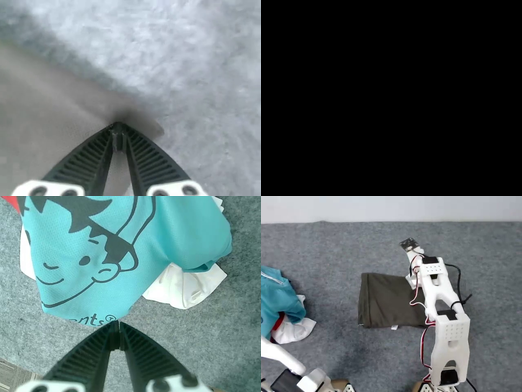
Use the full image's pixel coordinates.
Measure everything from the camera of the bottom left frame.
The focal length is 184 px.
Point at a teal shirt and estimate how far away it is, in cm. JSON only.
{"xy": [102, 249], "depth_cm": 14.3}
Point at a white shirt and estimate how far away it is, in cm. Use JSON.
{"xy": [188, 287], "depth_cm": 21.9}
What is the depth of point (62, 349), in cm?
28.0
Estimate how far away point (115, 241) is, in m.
0.142
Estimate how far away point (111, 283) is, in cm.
17.6
